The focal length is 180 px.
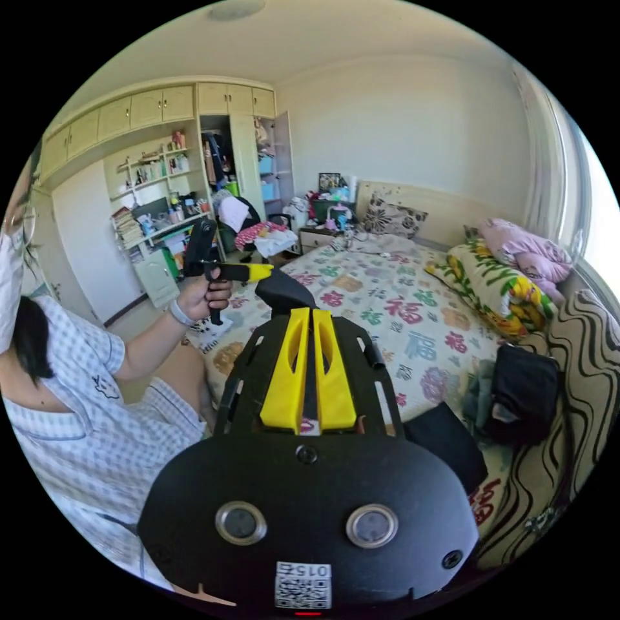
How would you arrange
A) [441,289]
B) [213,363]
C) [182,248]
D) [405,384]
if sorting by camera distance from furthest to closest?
[182,248] → [441,289] → [213,363] → [405,384]

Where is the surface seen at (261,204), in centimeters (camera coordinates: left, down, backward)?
(84.0, -189.9, -267.9)

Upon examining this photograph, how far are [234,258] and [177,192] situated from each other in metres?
1.55

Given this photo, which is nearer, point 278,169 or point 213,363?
point 213,363

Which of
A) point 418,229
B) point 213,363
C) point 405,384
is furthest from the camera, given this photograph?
point 418,229

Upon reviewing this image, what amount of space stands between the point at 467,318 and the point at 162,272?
138.71 inches

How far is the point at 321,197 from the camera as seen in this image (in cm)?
225.6

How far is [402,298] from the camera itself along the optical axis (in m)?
1.09

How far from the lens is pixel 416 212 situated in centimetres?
176.1

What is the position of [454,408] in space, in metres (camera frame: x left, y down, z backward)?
(-0.572, 0.367, -0.527)

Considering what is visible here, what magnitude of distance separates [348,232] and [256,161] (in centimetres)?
205.7

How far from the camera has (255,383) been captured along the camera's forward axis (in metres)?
0.07

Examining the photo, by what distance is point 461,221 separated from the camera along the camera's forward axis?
1566 millimetres

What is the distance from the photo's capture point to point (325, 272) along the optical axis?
1.49m

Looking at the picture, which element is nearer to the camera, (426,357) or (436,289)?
(426,357)

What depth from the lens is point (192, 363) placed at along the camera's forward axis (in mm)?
746

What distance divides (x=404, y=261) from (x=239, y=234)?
72.77 inches

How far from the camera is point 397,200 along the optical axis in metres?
1.93

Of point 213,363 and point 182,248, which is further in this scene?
point 182,248

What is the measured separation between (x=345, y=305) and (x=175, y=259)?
289.1 centimetres

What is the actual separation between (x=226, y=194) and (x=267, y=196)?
930mm

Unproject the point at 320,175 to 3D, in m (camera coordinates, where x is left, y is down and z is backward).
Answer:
(-0.149, -2.181, -2.330)

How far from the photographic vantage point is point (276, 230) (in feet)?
6.84
